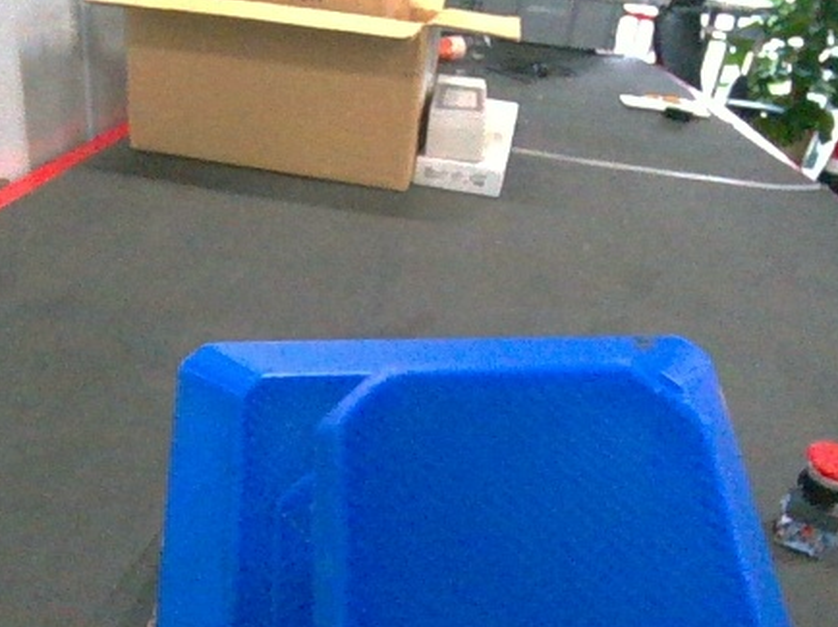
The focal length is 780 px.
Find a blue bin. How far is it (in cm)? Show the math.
Pixel: (479, 479)
Opposite edges: (163, 562), (769, 562)
Span in pixels = 769 − 163 = 606 px
True span ≈ 5.0 cm
Depth = focal length × true span / span in pixels = 780 × 5.0 / 606 = 6.4 cm
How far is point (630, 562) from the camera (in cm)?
6.3
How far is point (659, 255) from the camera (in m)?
1.10
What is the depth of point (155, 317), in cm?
80.4
